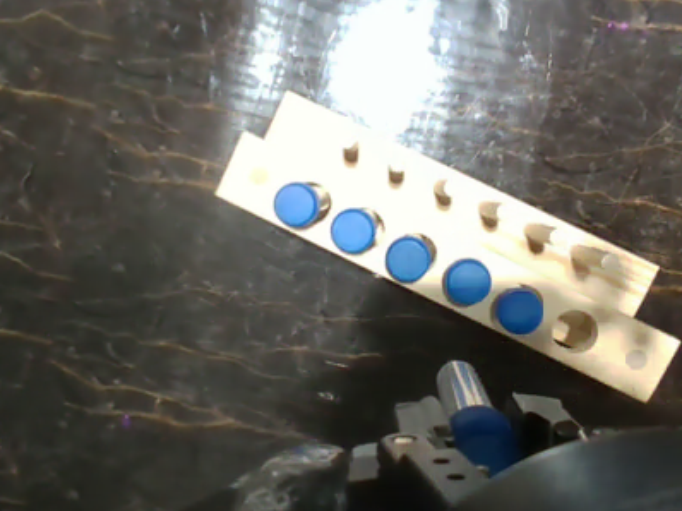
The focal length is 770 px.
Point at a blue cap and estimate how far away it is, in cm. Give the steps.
Pixel: (465, 283)
Edge pixels: (444, 290), (490, 274)
Apparent size = sqrt((490 - 444)**2 + (290 - 274)**2) = 49 px
Real size ~ 2.2 cm
Depth = focal length * real size / apparent size = 770 * 2.2 / 49 = 34.6 cm
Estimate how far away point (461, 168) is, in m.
0.458
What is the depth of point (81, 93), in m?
0.465
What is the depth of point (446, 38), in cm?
45.1
